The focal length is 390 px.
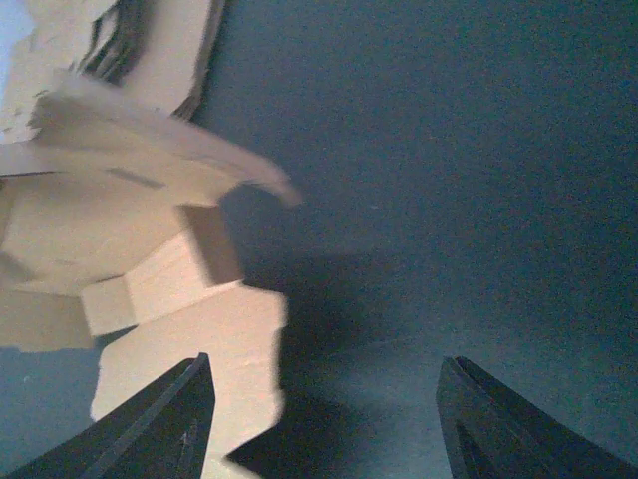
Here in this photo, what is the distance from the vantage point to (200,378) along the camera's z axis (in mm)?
87

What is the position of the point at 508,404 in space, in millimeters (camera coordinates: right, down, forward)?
(33, 28, 66)

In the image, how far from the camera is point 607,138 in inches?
7.10

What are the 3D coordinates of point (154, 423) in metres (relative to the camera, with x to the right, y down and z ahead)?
(-0.027, 0.030, 0.064)

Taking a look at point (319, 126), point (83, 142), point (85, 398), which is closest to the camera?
point (83, 142)

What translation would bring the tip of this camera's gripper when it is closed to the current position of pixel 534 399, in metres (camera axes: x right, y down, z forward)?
(0.095, 0.037, 0.076)

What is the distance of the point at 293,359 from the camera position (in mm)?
247

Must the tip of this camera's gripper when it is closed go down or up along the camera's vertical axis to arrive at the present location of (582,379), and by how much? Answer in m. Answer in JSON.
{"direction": "down", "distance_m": 0.026}

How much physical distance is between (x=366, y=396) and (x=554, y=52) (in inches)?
8.25

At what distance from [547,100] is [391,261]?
0.384 feet

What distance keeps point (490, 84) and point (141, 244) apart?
26.9 centimetres

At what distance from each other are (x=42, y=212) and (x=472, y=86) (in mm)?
262

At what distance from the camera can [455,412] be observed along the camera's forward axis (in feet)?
0.274

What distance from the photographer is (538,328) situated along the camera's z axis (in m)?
0.177

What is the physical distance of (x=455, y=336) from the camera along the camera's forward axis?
0.196 m

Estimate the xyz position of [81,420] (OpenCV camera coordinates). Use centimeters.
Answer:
(-22.0, 16.9, 36.2)

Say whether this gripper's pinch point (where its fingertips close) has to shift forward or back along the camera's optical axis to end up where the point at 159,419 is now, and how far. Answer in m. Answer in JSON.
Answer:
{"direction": "back", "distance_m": 0.029}

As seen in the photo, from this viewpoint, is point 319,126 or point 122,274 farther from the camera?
point 122,274

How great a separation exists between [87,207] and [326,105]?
0.173 m

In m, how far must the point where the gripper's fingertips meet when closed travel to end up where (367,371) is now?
0.131

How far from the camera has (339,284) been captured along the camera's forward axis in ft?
0.793

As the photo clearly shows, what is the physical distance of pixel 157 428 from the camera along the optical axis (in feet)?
0.215

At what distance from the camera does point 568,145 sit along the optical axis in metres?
0.189

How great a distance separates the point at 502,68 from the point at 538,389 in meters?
0.169

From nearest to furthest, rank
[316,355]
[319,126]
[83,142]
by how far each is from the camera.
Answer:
[83,142], [316,355], [319,126]

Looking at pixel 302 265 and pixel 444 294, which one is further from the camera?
pixel 302 265

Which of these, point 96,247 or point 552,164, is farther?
point 96,247
